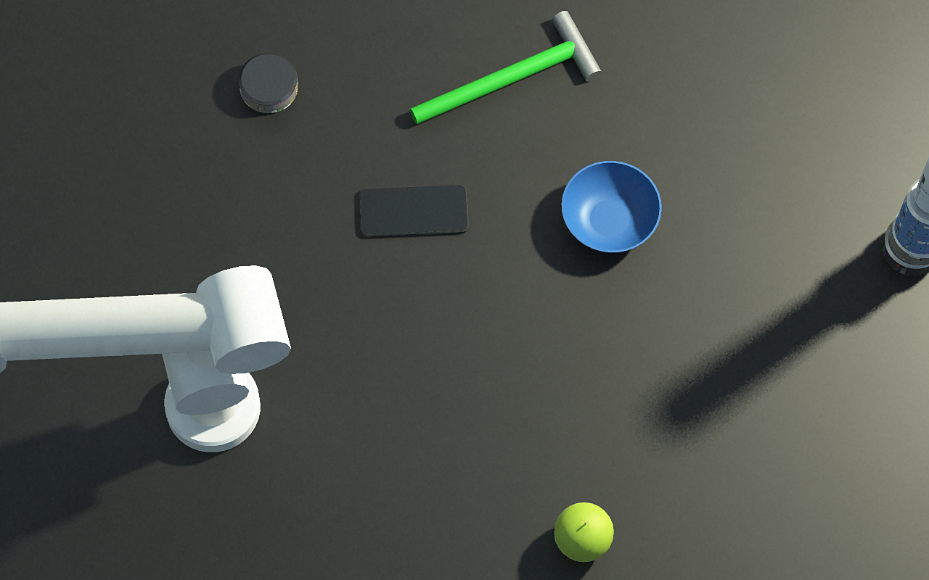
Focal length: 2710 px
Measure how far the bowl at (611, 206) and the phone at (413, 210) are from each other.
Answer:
~29 centimeters
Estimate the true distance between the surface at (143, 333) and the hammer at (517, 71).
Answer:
~78 centimeters
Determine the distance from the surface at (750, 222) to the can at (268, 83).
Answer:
~73 centimeters
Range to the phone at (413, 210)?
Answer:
~390 centimeters
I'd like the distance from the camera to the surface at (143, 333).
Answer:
~350 centimeters
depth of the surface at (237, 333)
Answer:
~346 centimeters
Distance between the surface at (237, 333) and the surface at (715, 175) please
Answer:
~84 centimeters
